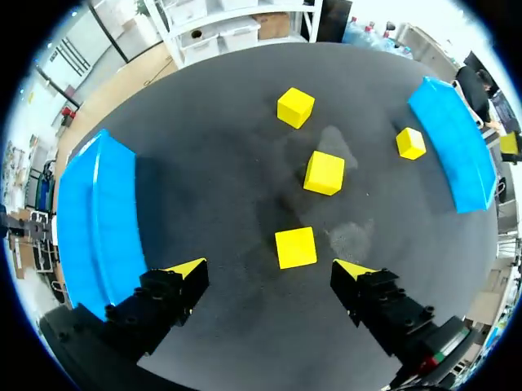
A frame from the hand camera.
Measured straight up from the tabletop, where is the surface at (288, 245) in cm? roughly 2.9 cm
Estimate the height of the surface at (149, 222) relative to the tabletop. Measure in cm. roughly 0.0 cm
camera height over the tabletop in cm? roughly 16.6 cm
